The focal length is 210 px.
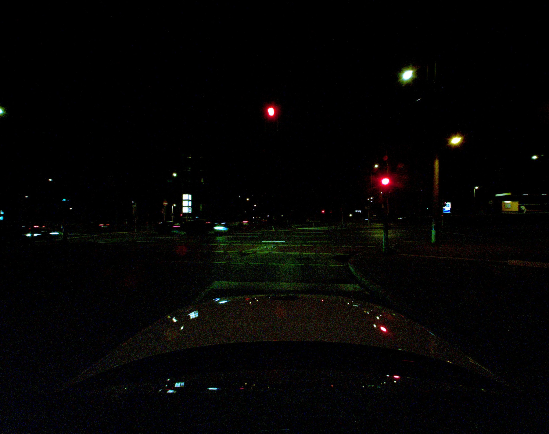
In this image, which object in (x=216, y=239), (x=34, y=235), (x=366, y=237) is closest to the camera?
(x=216, y=239)

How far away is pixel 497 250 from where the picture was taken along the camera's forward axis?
26.2 ft

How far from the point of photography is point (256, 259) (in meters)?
7.58

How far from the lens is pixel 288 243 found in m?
12.5

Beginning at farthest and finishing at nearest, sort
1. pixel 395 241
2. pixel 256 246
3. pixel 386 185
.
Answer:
pixel 395 241, pixel 256 246, pixel 386 185

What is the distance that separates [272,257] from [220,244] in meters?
5.25

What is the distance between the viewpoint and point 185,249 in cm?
1021

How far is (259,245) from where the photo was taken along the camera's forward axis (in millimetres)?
11455

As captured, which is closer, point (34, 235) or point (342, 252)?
point (342, 252)

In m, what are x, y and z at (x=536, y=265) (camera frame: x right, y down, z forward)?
(7.04, 1.33, 5.60)

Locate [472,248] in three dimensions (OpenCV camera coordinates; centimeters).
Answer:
(830, 136, 878)

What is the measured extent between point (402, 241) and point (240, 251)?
1028 cm

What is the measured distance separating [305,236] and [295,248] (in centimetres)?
589

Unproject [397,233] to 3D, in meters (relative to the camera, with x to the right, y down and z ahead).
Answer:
(10.12, 1.47, 17.49)

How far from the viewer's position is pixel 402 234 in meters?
16.8

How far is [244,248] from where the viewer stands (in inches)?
410

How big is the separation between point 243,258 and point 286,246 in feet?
11.4

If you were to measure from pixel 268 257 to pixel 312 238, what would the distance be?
7965mm

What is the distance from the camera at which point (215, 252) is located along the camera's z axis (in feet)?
30.6

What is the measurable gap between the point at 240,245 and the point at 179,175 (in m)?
57.2

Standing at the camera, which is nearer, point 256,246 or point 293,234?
point 256,246

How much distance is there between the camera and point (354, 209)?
6210cm
